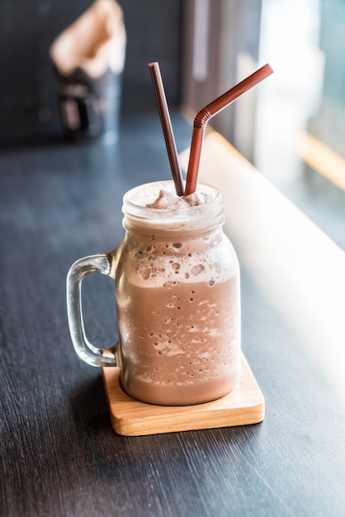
Q: Check whether the distance from the camera to the surface at <277, 325> is below 1.8 m. True or false?
A: true
Q: The chocolate milkshake located at <167, 298>: less than 1 m from camera? True or false?
A: true
Q: Please report the distance between the lens and the wooden coaster located at <183, 415>. Give it in m.
A: roughly 0.727 m
Q: At what distance from the camera does the brown straw located at <167, 128> appear (m)?
A: roughly 0.700 m
Q: Estimate the camera's range to the glass jar rim. Give it in m.
A: roughly 0.697 m
Q: Which is more close to camera, the surface at <21, 361> or the foam on top of drink?
A: the foam on top of drink
